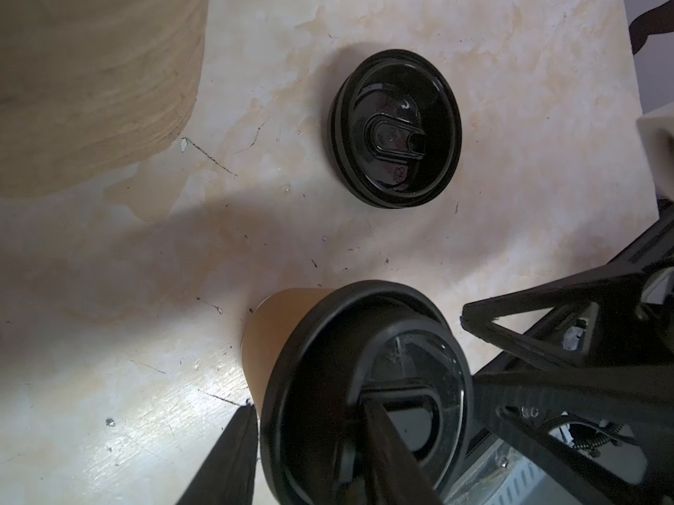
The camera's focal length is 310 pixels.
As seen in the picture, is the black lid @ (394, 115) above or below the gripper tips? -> above
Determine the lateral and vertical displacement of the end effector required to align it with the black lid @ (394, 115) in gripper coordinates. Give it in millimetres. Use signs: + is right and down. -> (62, -70)
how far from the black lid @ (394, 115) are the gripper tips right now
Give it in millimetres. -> 190
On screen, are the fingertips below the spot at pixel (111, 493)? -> no
